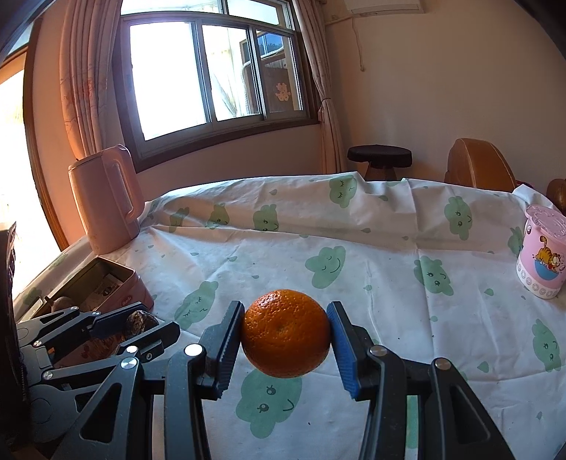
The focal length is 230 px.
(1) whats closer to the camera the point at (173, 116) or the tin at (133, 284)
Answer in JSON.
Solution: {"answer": "tin at (133, 284)"}
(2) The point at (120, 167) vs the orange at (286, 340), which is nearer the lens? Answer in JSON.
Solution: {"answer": "orange at (286, 340)"}
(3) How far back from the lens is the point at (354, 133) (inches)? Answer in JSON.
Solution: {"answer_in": 88.3}
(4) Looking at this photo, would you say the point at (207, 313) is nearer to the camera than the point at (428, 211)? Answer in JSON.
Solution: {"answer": true}
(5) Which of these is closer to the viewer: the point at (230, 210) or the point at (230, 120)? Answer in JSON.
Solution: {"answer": "point at (230, 210)"}
